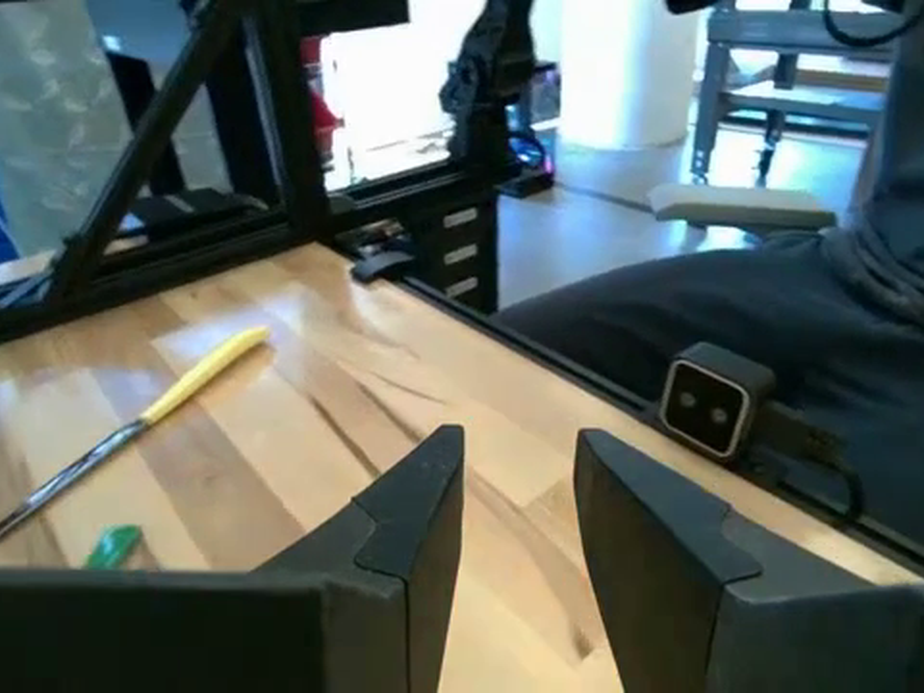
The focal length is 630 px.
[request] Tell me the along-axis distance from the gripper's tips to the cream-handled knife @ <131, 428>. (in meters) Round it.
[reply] approximately 0.24 m
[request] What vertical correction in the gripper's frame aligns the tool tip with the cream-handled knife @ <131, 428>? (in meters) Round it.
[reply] down by 0.12 m
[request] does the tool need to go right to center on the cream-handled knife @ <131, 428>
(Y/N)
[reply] N
